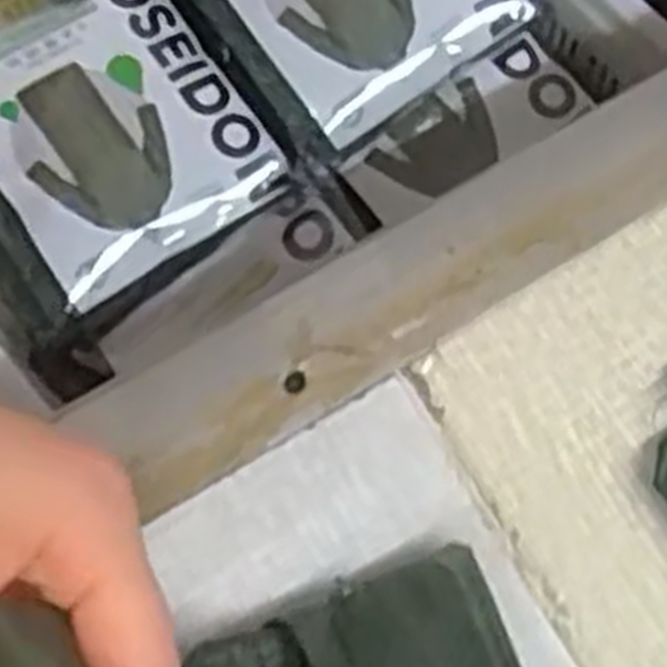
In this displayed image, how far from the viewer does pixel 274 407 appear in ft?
1.400

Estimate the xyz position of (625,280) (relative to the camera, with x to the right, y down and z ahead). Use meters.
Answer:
(0.107, -0.019, 0.433)

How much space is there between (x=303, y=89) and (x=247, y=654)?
2.192 feet

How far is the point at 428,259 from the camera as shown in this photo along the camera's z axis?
440 millimetres

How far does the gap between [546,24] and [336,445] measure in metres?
0.694

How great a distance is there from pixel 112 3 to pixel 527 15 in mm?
358

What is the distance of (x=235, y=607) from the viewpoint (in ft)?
1.338

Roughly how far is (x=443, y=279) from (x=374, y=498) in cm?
8.1

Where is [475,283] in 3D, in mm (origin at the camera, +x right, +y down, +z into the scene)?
(52, -18, 436)

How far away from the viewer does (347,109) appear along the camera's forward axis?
976 millimetres

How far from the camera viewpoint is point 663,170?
1.477 feet

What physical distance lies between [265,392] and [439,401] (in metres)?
0.060

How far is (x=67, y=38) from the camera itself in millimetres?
1010

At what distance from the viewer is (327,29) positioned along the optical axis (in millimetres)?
969

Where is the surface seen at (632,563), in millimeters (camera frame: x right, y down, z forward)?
(99, 75, 405)

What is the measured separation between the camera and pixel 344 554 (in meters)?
0.411

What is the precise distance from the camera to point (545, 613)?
40.1 cm

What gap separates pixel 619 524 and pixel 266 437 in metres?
0.122
